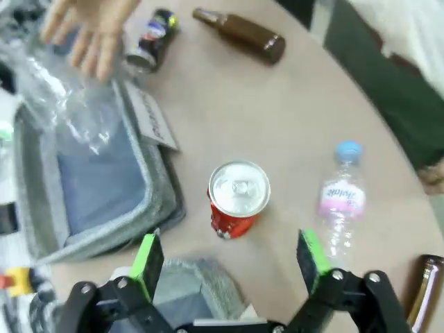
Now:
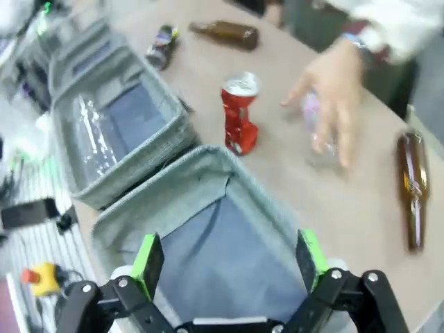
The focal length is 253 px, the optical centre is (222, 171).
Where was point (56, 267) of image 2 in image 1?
[30, 270]
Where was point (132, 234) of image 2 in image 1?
hidden
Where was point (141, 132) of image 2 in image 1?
[113, 168]
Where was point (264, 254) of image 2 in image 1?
out of view
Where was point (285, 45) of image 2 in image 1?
[322, 65]
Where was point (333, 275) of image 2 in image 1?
on the gripper
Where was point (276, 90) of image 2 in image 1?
[296, 142]
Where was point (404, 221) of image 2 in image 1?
out of view
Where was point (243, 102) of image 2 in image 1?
[238, 220]
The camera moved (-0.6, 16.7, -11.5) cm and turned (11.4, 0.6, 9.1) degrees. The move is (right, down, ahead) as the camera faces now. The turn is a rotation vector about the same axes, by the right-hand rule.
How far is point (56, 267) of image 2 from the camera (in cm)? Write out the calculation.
Same point in image 1: (30, 270)
Lens distortion: too large to triangulate
Estimated depth ≈ 50.2 cm
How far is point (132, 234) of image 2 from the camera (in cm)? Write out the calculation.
Same point in image 1: hidden, so can't triangulate
Estimated depth ≈ 35.4 cm
